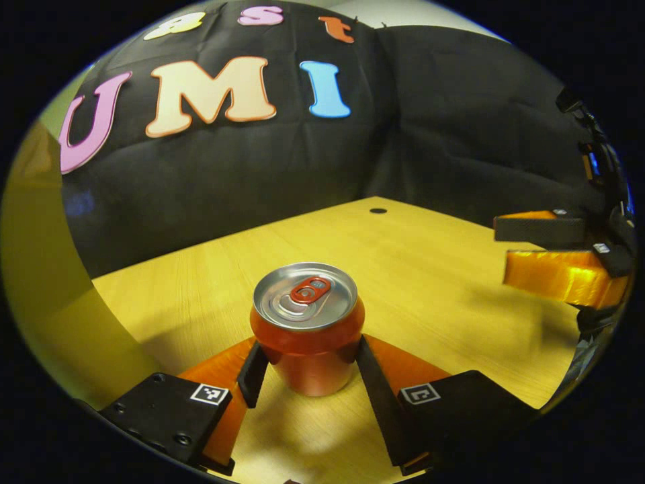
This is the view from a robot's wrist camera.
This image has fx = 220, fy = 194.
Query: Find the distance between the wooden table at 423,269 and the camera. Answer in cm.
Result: 33.9 cm
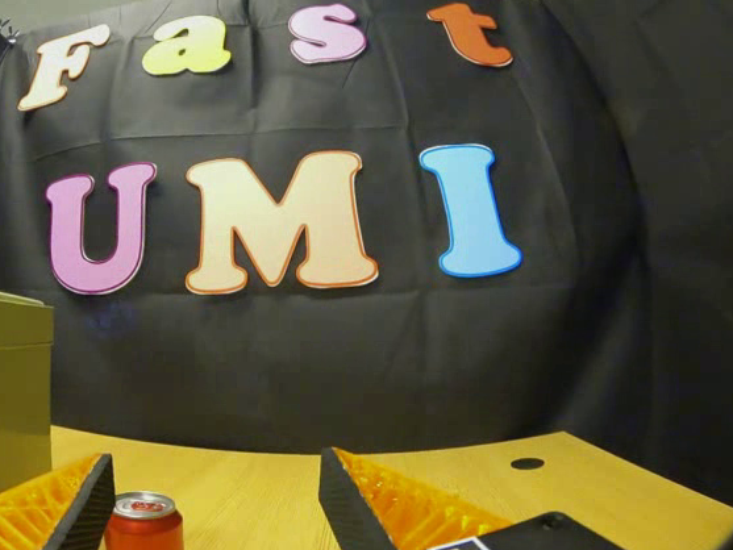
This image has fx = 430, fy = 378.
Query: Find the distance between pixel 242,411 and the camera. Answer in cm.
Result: 74.9 cm
